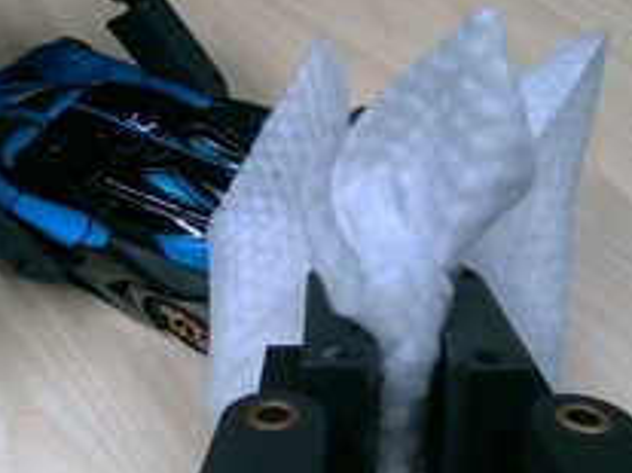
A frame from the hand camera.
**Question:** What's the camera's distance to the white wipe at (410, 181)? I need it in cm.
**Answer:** approximately 9.4 cm

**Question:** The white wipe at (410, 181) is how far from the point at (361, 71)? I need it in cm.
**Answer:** approximately 14.6 cm

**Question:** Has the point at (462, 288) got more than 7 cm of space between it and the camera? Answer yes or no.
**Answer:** yes

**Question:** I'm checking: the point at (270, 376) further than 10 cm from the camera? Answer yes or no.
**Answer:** no

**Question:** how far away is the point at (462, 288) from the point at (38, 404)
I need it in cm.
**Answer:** approximately 11.8 cm

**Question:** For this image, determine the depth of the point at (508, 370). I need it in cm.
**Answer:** approximately 7.2 cm

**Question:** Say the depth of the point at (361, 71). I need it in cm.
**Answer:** approximately 23.2 cm

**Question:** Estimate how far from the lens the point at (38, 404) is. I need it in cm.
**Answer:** approximately 16.3 cm

